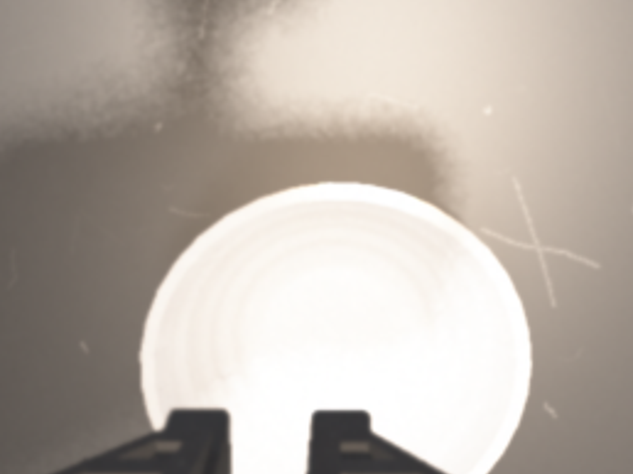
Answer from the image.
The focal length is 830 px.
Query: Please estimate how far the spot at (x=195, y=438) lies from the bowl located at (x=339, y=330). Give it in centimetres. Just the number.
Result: 12.5
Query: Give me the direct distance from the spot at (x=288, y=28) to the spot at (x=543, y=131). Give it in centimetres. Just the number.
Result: 7.2
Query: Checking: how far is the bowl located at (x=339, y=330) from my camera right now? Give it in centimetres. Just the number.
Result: 23.1
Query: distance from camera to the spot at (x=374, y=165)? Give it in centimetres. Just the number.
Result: 22.2
